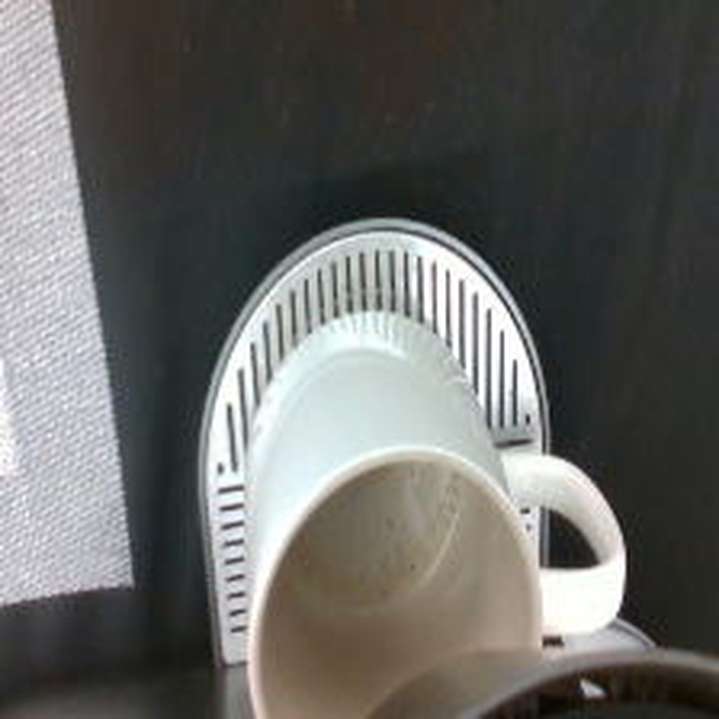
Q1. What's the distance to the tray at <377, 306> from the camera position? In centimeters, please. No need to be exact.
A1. Maybe 31 centimeters.

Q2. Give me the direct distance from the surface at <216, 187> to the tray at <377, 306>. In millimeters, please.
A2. Roughly 74 millimeters.

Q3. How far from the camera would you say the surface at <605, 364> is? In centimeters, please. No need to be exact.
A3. It's about 36 centimeters away.

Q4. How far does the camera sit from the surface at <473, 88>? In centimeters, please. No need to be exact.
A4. It's 33 centimeters away.

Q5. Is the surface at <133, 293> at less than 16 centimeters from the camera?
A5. no

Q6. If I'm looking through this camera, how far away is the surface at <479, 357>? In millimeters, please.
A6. 328 millimeters from the camera.

